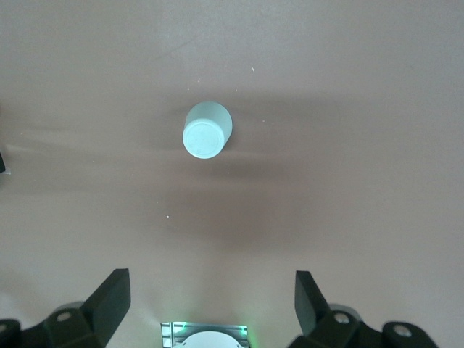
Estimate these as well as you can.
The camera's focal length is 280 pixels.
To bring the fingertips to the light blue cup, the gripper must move 0.8 inches left, 4.1 inches up and 8.5 inches forward.
